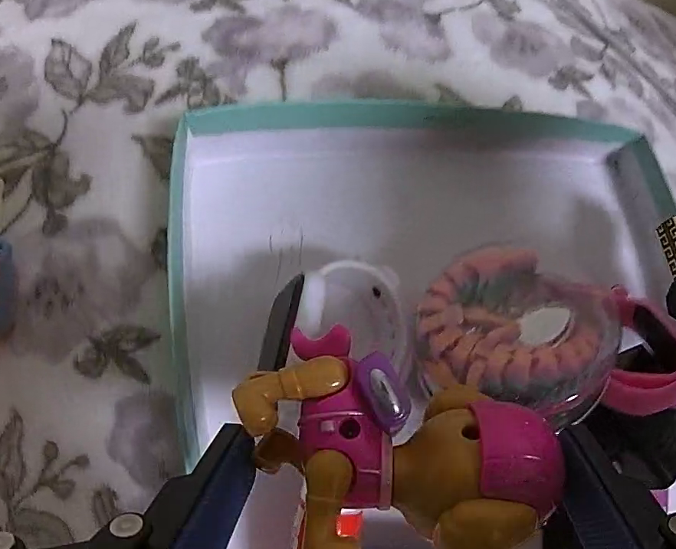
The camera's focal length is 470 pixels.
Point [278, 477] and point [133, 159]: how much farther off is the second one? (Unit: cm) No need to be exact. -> approximately 4 cm
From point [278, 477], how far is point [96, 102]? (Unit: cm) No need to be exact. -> approximately 19 cm
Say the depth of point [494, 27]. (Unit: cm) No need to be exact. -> approximately 26 cm
